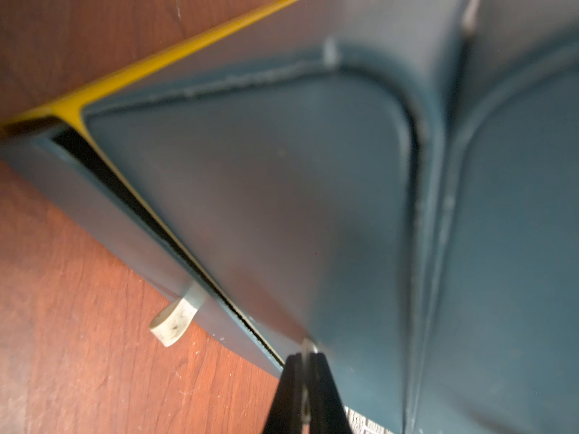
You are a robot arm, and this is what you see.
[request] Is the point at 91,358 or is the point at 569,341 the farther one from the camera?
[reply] Looks like the point at 91,358.
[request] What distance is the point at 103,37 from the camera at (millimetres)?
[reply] Close to 125 mm.
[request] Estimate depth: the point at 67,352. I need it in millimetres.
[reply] 128 mm or so.
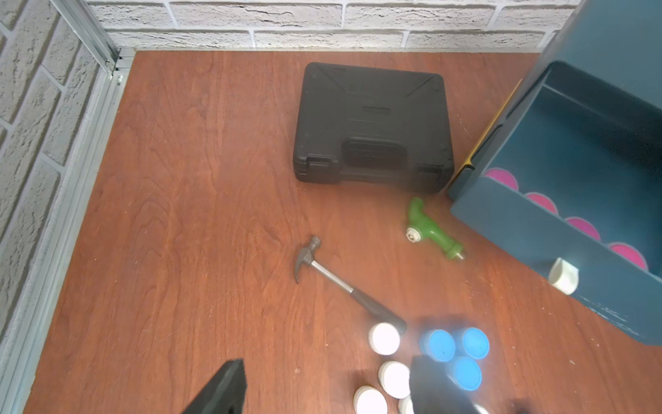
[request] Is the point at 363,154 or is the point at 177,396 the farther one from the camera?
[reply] Looks like the point at 363,154.
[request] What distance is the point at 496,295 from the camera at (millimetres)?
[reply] Close to 381 mm.
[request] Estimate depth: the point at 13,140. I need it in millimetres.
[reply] 385 mm or so.
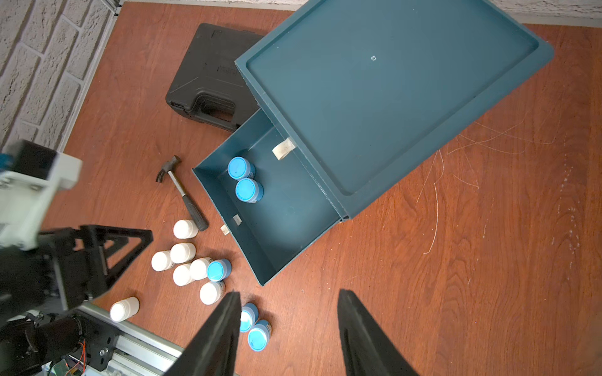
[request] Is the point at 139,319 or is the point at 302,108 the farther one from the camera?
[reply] Looks like the point at 139,319.
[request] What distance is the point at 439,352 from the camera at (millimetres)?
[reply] Close to 328 mm.
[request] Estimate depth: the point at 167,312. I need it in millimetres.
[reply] 409 mm or so.
